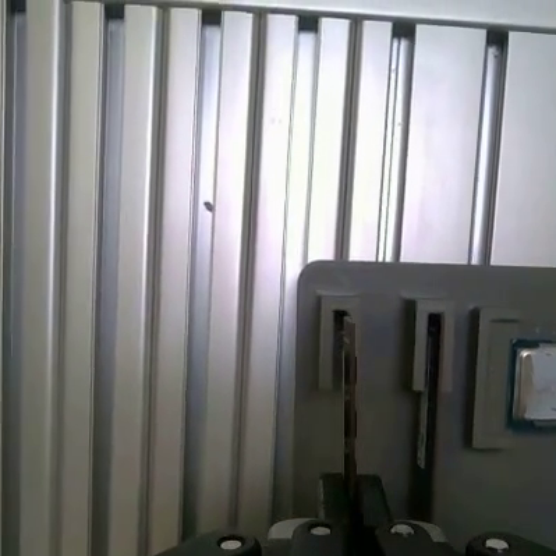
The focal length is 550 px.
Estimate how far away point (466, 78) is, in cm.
22.8
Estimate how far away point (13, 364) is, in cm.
23.6
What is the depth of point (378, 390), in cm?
23.0
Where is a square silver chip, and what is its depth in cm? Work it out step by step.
Position in the image: (553, 372)
Edges: (551, 425), (555, 343)
Span in pixels = sqrt((555 - 551)**2 + (425 - 343)**2) = 82 px
True span ~ 3.4 cm
Depth = focal length * true span / span in pixels = 550 * 3.4 / 82 = 22.8 cm
